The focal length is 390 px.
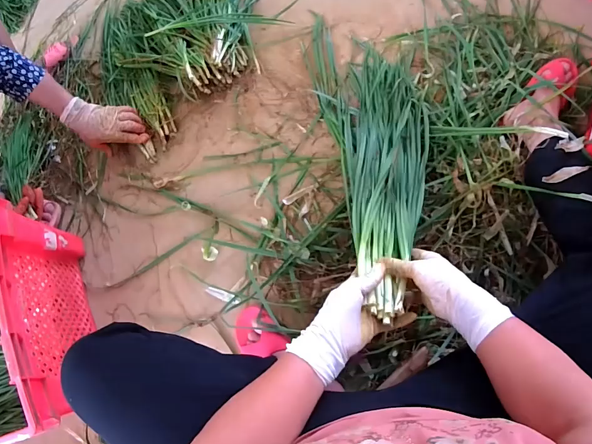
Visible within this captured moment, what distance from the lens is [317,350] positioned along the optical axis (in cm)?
40.0

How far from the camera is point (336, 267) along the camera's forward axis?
0.662 metres

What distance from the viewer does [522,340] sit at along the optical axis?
328 millimetres

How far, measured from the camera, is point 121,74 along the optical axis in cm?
84.5

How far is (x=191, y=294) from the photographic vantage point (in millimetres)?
728

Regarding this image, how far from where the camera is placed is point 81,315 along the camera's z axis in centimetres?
72.2

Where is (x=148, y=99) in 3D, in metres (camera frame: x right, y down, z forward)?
(-0.343, -0.284, 0.812)

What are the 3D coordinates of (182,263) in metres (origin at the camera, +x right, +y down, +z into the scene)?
(-0.225, 0.078, 0.735)

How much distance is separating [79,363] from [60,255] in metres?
0.417

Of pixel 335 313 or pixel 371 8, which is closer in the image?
pixel 335 313

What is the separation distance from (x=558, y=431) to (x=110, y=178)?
0.937 m

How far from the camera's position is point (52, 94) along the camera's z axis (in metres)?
0.671

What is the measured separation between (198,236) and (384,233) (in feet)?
1.262

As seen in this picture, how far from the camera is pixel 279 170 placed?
734 millimetres

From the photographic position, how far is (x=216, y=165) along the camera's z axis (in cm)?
77.5

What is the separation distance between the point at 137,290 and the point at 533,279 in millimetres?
769

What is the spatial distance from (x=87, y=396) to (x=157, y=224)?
0.442m

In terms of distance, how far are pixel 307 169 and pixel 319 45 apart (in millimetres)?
292

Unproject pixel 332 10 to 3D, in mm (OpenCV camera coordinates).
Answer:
(70, -498, 803)
